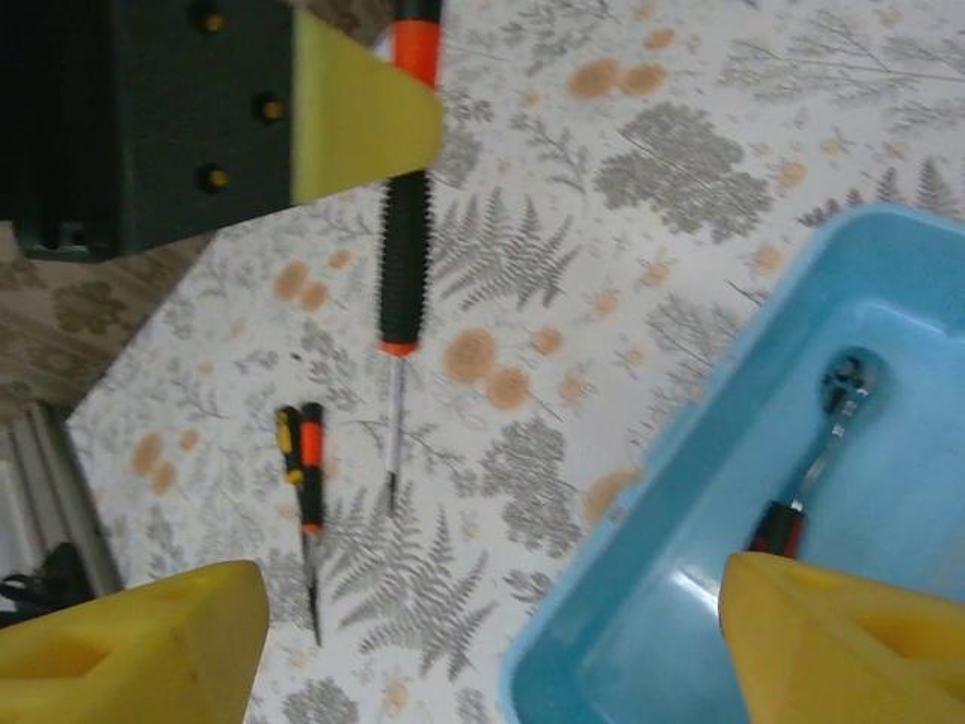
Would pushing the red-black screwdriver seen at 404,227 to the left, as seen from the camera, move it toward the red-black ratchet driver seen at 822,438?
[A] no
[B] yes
[A]
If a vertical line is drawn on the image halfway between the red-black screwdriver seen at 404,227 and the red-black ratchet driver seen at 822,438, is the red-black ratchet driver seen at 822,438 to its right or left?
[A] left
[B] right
[B]
